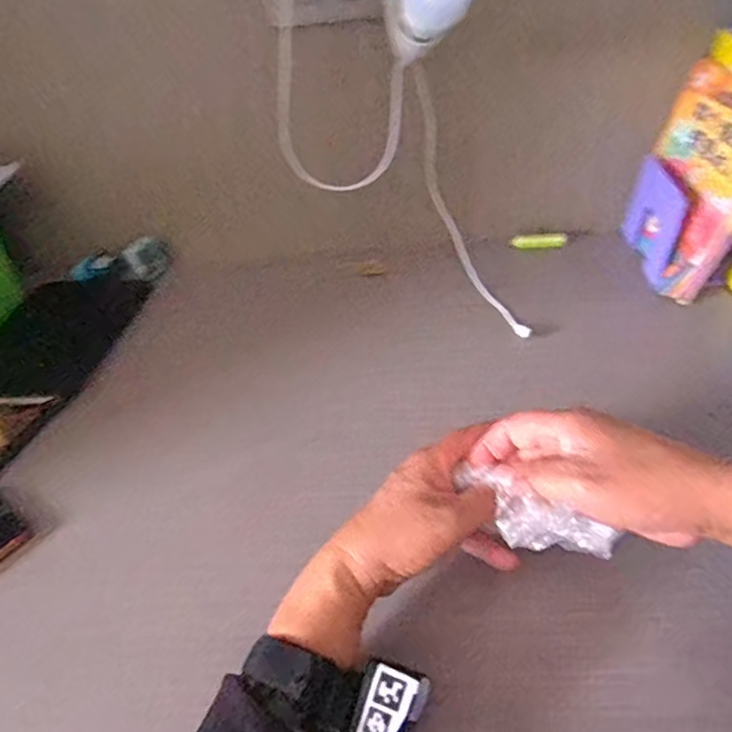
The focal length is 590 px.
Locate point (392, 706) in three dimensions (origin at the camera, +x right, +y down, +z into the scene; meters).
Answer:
(0.014, 0.180, 0.305)

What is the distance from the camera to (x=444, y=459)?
374 millimetres

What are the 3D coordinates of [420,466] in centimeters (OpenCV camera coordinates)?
(3.4, 6.4, 37.0)

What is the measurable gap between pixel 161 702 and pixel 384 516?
0.19 metres

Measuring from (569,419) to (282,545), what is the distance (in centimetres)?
24.4

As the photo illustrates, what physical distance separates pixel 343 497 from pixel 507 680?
182 millimetres

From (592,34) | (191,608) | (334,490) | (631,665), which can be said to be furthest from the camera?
(592,34)

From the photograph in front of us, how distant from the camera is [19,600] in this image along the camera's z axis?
441mm

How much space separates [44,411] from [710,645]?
590 mm

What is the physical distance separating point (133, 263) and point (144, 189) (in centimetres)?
9.3

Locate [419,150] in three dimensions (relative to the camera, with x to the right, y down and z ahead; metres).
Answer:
(0.058, -0.234, 0.640)

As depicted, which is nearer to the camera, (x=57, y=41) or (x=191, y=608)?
(x=191, y=608)

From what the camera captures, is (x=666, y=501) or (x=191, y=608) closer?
(x=666, y=501)

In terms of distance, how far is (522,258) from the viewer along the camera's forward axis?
69.6 cm

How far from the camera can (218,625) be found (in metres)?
0.41

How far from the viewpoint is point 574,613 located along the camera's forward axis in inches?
15.27

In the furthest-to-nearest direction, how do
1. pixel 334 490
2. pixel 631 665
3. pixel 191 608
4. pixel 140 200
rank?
pixel 140 200 → pixel 334 490 → pixel 191 608 → pixel 631 665

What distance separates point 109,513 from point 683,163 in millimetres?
649

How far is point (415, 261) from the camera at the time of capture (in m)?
0.67

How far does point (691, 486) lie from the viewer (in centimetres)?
29.6

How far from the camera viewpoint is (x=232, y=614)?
41.4 cm

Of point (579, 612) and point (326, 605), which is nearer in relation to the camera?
point (326, 605)

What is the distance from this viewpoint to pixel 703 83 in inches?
23.38
